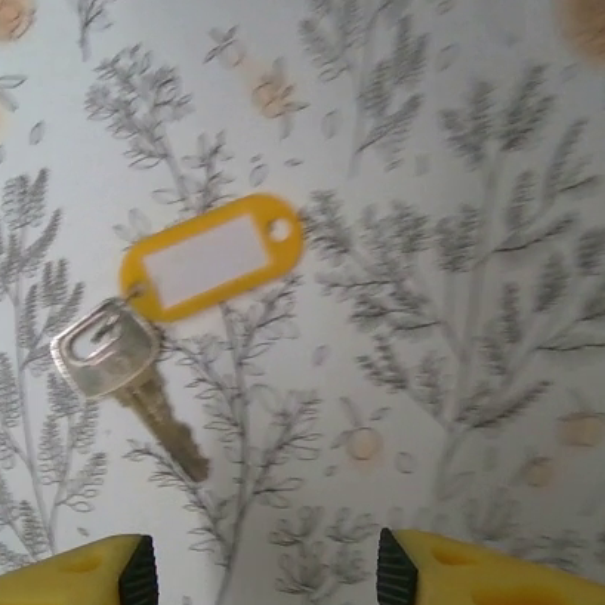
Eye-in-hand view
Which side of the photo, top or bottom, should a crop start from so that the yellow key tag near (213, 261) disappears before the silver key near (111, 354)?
top
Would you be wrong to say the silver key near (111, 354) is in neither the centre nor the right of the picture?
no
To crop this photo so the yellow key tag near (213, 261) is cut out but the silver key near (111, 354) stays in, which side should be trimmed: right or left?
right
